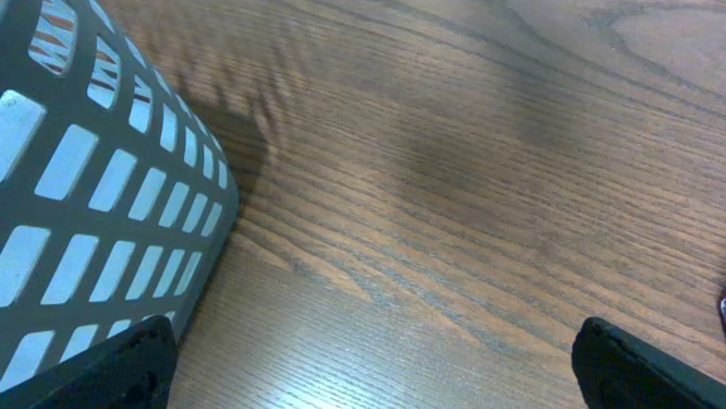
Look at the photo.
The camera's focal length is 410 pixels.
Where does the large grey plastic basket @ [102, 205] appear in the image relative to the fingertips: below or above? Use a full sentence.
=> The large grey plastic basket @ [102, 205] appears above the fingertips in the image.
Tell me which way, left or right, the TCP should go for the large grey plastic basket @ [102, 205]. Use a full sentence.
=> For alignment with the large grey plastic basket @ [102, 205], the direction of travel is left.
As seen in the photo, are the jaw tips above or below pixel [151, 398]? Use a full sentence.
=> In the photo, the jaw tips are above pixel [151, 398].
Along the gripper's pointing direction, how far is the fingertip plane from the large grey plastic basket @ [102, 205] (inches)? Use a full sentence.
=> The axial distance from the jaws to the large grey plastic basket @ [102, 205] is 2.5 inches.
